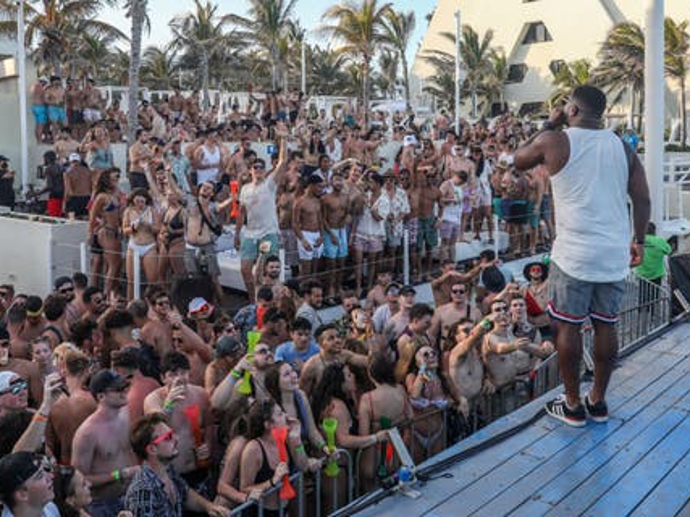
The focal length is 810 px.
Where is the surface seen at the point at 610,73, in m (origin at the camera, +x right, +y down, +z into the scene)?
(11.15, -7.78, 33.68)

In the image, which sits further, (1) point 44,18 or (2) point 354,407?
(1) point 44,18

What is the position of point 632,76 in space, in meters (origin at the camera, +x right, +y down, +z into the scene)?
(11.90, -7.52, 33.09)

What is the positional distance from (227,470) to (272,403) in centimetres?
44

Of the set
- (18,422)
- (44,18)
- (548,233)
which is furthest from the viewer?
(44,18)

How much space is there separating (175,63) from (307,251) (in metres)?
35.5

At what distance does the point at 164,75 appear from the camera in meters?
43.4

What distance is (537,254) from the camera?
13037mm

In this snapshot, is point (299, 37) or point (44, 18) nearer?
point (44, 18)

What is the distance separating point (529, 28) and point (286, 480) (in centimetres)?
4145

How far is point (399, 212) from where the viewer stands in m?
10.7

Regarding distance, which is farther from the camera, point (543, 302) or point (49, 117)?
point (49, 117)

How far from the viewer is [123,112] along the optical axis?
19185mm

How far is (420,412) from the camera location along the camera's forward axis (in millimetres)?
5609

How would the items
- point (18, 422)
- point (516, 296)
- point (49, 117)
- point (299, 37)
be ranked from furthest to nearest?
point (299, 37), point (49, 117), point (516, 296), point (18, 422)

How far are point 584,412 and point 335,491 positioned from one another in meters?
1.44

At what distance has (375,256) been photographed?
35.2 feet

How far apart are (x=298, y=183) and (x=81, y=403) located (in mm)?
5616

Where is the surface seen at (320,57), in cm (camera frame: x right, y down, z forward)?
(-136, -1134, 4578)

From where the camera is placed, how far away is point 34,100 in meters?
16.6

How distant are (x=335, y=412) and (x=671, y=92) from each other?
35436 millimetres

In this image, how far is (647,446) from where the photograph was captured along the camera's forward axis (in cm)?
411

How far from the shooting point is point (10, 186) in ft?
46.5
